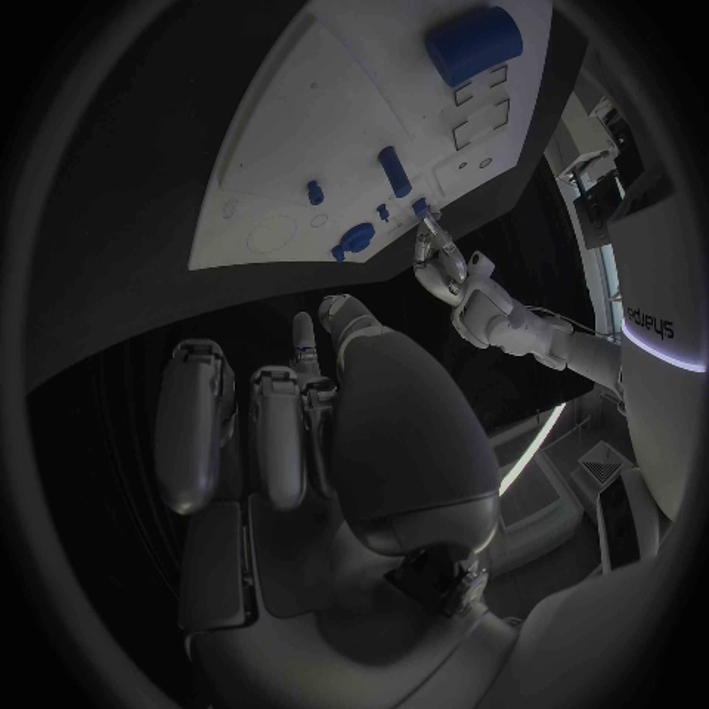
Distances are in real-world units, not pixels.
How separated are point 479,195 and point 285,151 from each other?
443mm

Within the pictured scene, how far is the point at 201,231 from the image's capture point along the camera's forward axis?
13.8cm

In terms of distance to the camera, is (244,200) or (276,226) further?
(276,226)

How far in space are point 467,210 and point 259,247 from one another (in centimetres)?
48.9

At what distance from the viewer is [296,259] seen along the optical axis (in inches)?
11.45

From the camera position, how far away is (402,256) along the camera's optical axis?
0.566m

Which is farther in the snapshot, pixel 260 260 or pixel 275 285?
pixel 275 285

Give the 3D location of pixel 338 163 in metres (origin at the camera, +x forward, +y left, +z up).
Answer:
(0.138, 0.009, 0.128)

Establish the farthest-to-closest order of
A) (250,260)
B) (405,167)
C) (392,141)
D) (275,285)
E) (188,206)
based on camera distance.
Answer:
(275,285) > (250,260) > (405,167) > (392,141) > (188,206)

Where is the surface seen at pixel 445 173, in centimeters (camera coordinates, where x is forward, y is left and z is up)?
(21.9, -13.6, 20.5)

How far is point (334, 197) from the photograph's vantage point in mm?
182

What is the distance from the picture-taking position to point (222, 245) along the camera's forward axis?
171 mm

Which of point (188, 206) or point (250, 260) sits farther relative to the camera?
point (250, 260)

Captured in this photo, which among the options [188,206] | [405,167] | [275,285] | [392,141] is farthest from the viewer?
[275,285]

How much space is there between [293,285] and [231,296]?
13.6 cm

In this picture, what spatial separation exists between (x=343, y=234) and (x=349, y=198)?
92mm

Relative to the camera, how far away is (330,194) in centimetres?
17.4

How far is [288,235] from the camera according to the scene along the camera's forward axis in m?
0.223

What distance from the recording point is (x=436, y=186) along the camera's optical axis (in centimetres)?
24.8

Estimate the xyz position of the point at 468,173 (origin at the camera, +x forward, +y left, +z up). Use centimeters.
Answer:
(23.0, -18.7, 22.7)

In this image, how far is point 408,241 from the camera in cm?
46.0

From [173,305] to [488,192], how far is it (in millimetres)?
620

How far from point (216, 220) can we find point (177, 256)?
0.058 meters
